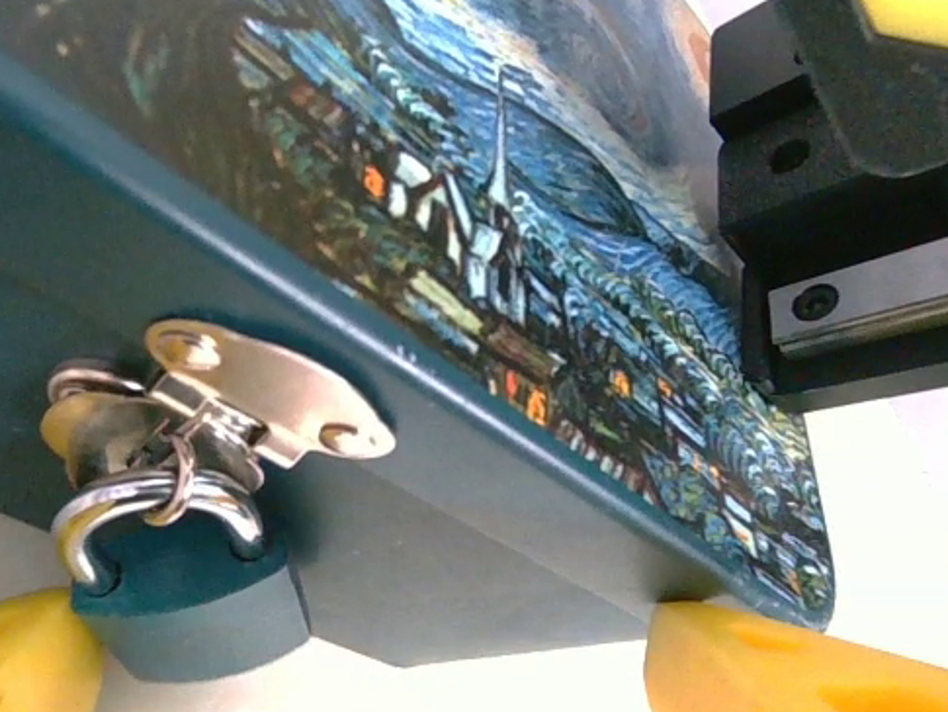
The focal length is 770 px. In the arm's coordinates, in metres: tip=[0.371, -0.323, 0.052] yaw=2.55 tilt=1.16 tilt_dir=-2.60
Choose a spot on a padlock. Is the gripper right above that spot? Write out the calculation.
Padlock: at (176, 589)
Spot straight below the gripper: (203, 665)
Gap right in the picture: about -0.027 m
Gap up in the picture: about 0.001 m
Picture right, in the arm's axes = (cos(yaw), sin(yaw)) = (cos(2.55), sin(2.55)) = (-0.830, 0.558)
Picture up, in the arm's axes = (-sin(yaw), cos(yaw)) = (-0.558, -0.830)
Move = gap right * picture right + gap up * picture up = -0.027 * (-0.830, 0.558) + 0.001 * (-0.558, -0.830) = (0.022, -0.016) m
Goal = tip + move = (0.371, -0.323) + (0.022, -0.016) = (0.393, -0.339) m
Length of the move = sqrt(0.022^2 + (-0.016)^2) = 0.027 m
Lined up (within 0.02 m)? 0.027 >= 0.02, so no
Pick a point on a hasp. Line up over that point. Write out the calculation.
Hasp: at (276, 398)
Spot straight below the gripper: (203, 665)
Gap right in the picture: about -0.036 m (measured parallel to the ground, though from here the point appears right of the landing spot)
Gap up in the picture: about 0.011 m
Picture right, in the arm's axes = (cos(yaw), sin(yaw)) = (cos(2.55), sin(2.55)) = (-0.830, 0.558)
Picture up, in the arm's axes = (-sin(yaw), cos(yaw)) = (-0.558, -0.830)
Move = gap right * picture right + gap up * picture up = -0.036 * (-0.830, 0.558) + 0.011 * (-0.558, -0.830) = (0.024, -0.029) m
Goal = tip + move = (0.371, -0.323) + (0.024, -0.029) = (0.395, -0.352) m
Length of the move = sqrt(0.024^2 + (-0.029)^2) = 0.038 m
Lined up already (within 0.02 m)? 0.038 >= 0.02, so no
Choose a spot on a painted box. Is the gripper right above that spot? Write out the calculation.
Painted box: at (499, 270)
Spot straight below the gripper: (203, 665)
Gap right in the picture: about -0.020 m (measured parallel to the ground, though from here the point appears right of the landing spot)
Gap up in the picture: about 0.025 m
Picture right, in the arm's axes = (cos(yaw), sin(yaw)) = (cos(2.55), sin(2.55)) = (-0.830, 0.558)
Picture up, in the arm's axes = (-sin(yaw), cos(yaw)) = (-0.558, -0.830)
Move = gap right * picture right + gap up * picture up = -0.020 * (-0.830, 0.558) + 0.025 * (-0.558, -0.830) = (0.003, -0.032) m
Goal = tip + move = (0.371, -0.323) + (0.003, -0.032) = (0.374, -0.355) m
Length of the move = sqrt(0.003^2 + (-0.032)^2) = 0.032 m
Lined up (within 0.02 m)? 0.032 >= 0.02, so no
